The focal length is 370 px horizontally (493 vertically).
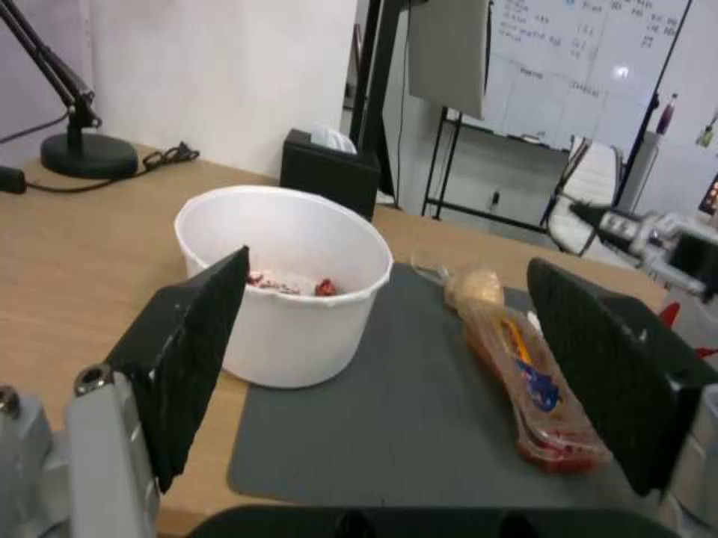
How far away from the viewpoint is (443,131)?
2.960 meters

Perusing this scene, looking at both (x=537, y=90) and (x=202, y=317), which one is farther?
(x=537, y=90)

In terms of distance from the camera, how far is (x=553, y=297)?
107 mm

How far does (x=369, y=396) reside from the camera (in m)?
0.386

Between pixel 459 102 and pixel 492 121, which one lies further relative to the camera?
pixel 492 121

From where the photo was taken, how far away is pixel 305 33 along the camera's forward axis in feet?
2.525

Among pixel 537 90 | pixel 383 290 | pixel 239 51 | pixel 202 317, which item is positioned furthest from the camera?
pixel 537 90

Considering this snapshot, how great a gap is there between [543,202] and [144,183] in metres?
3.332

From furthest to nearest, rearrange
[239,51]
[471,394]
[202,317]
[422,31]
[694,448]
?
[422,31] > [239,51] > [471,394] > [202,317] > [694,448]

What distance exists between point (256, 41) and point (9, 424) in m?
0.819

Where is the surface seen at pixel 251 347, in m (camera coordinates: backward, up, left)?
(-0.336, -0.053, 0.099)

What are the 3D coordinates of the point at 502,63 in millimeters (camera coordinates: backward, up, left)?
(-2708, 1169, -1085)

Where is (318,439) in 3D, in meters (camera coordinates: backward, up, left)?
(-0.331, -0.117, 0.037)

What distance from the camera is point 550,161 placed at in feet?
10.290

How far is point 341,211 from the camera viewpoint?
0.487 metres

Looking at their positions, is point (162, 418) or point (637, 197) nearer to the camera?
point (162, 418)

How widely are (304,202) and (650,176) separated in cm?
355.4

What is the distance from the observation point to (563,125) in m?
2.891

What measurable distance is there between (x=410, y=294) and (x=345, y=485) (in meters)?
0.305

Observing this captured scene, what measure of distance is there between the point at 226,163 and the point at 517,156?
2.865m

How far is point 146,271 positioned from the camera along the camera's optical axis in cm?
46.3

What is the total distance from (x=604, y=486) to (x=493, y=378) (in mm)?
138

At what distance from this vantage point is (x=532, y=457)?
35.7 cm
